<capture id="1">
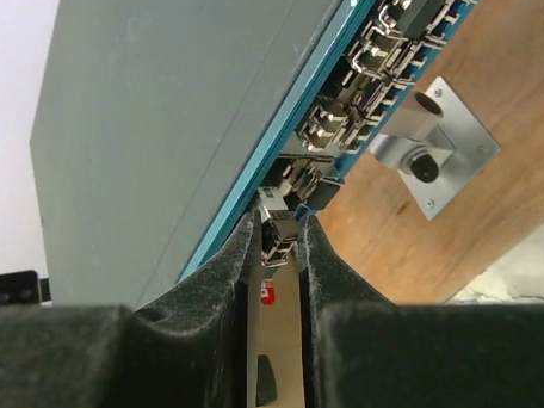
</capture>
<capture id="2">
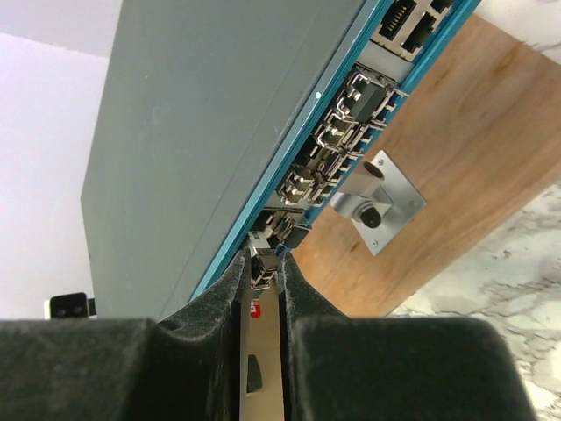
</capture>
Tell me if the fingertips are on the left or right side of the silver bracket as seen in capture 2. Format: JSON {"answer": "left"}
